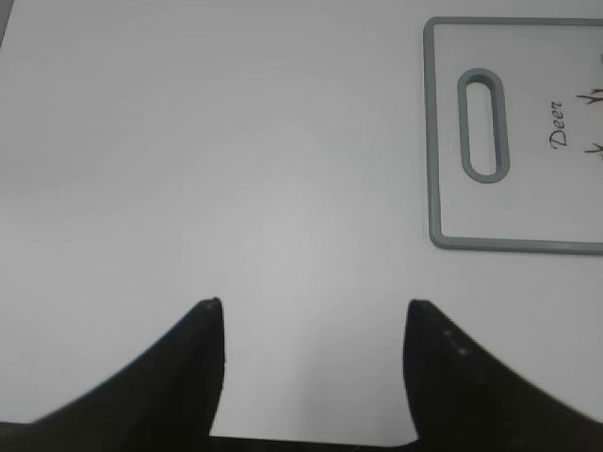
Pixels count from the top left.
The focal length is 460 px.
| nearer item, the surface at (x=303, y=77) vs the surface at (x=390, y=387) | the surface at (x=390, y=387) |
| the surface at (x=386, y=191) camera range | 16.1 inches |
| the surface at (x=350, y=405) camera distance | 14.3 inches |
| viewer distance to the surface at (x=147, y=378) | 3.2 inches |
